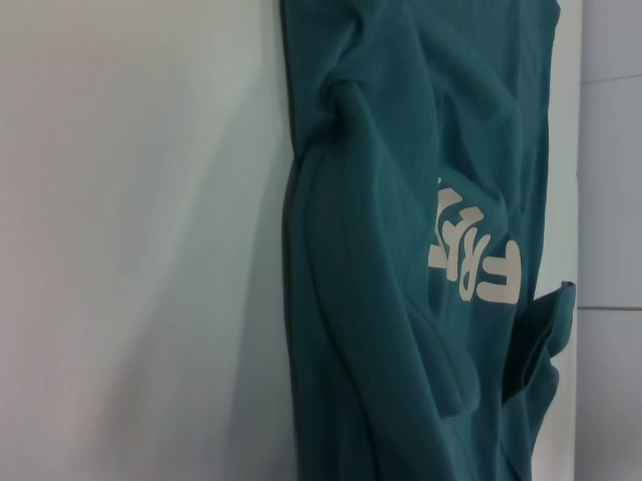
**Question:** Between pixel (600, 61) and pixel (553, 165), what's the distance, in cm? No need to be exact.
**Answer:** 40 cm

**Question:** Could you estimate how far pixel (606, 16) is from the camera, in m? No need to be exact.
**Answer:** 1.05 m

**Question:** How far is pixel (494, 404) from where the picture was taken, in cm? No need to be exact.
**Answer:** 42 cm

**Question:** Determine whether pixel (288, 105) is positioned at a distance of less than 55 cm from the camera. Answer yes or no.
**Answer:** yes

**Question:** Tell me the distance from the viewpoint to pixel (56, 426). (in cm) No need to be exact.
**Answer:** 14 cm

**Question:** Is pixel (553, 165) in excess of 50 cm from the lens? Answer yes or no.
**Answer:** yes

